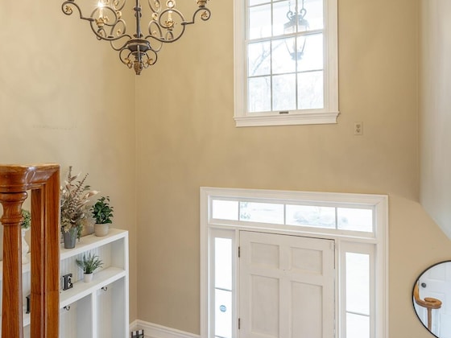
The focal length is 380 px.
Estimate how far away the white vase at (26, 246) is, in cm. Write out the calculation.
Edges: (25, 229), (26, 262)
Physical span ≈ 23.3 cm
Span in the image = √((26 − 25)² + (262 − 229)²) = 33 px
Distance from the camera = focal length × physical span ÷ span in the image = 380 × 23.3 ÷ 33 = 268.3 cm
